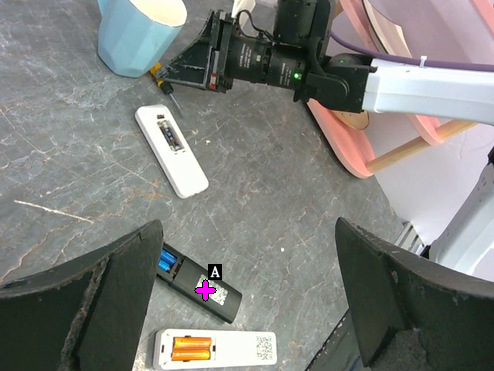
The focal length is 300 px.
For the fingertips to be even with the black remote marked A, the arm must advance 2.0 inches.
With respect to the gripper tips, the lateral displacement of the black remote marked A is 2.0 inches left.
